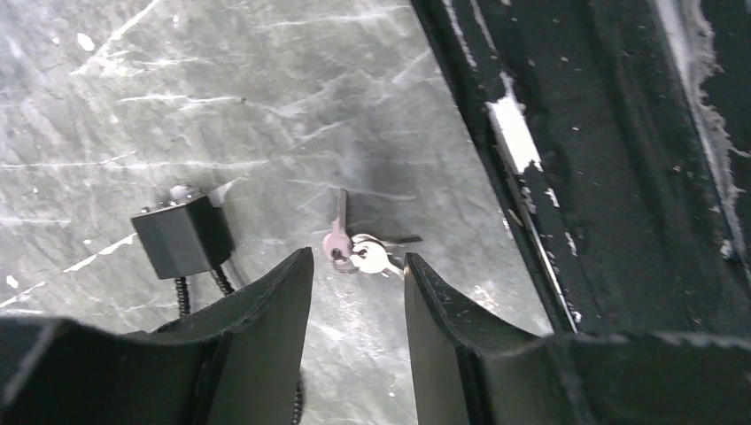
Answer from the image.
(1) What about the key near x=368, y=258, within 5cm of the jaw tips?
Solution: yes
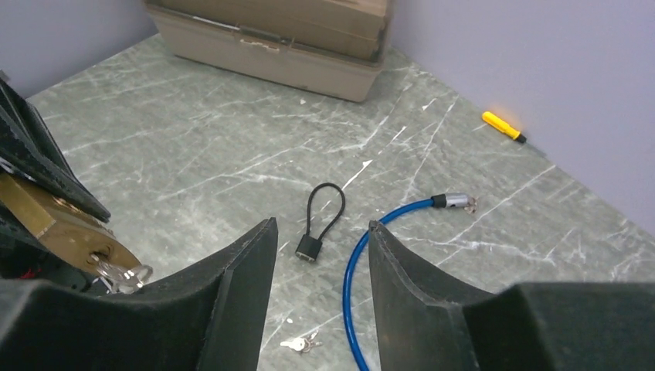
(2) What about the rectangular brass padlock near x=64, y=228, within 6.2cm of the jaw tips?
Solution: no
